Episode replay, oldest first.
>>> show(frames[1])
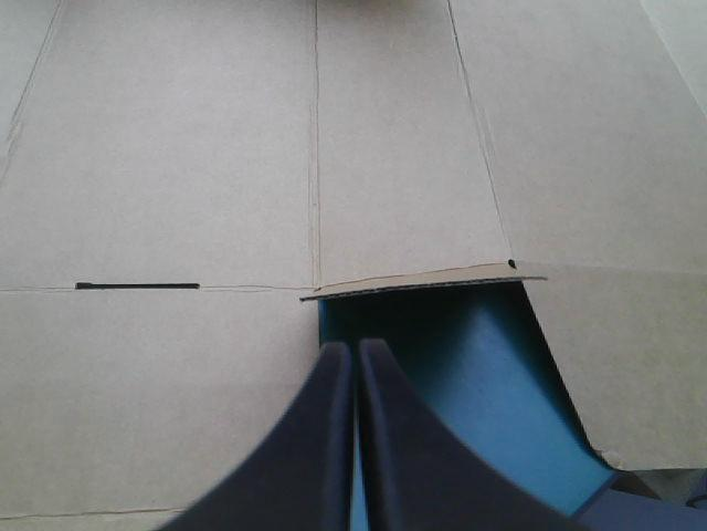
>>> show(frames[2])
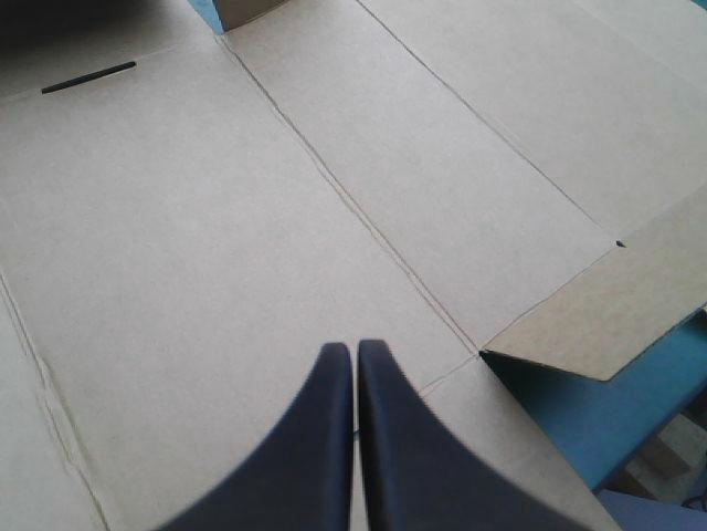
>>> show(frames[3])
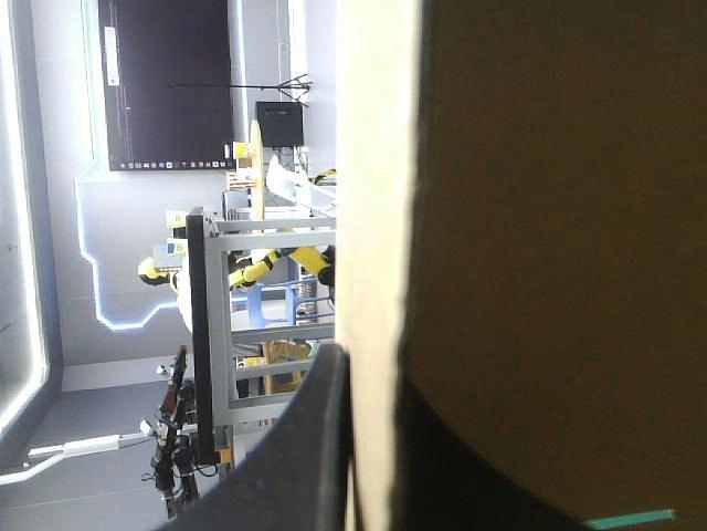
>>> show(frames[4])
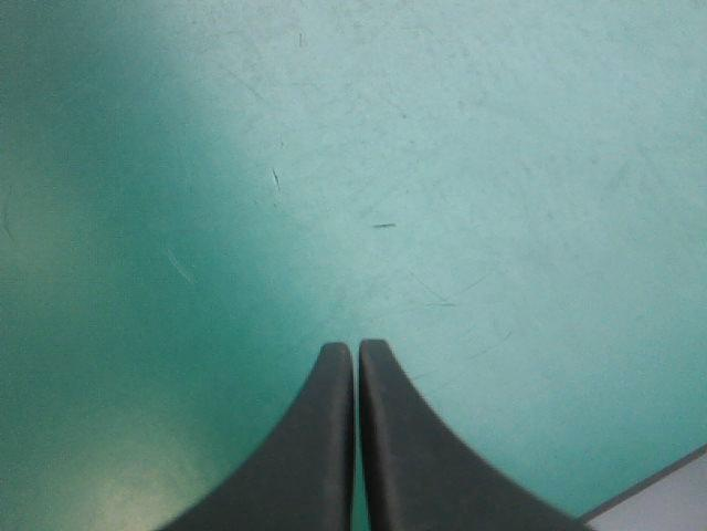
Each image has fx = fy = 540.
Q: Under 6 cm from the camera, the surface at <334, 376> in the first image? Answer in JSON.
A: {"result": false}
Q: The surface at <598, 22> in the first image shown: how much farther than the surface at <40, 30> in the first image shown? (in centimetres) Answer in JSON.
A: {"result_cm": 8.6}
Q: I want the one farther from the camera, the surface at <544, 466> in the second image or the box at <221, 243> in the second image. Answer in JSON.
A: {"result": "box at <221, 243> in the second image"}
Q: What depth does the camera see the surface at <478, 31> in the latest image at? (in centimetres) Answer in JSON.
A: {"result_cm": 24.1}
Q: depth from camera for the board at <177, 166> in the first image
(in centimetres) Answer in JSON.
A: {"result_cm": 31.5}
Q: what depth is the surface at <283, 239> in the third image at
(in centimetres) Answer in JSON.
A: {"result_cm": 165.5}
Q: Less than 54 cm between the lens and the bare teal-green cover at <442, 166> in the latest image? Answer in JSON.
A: {"result": true}
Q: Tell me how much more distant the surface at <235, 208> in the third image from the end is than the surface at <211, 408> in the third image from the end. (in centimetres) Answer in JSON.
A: {"result_cm": 6.5}
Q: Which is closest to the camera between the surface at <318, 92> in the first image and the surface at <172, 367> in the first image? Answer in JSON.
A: {"result": "surface at <172, 367> in the first image"}
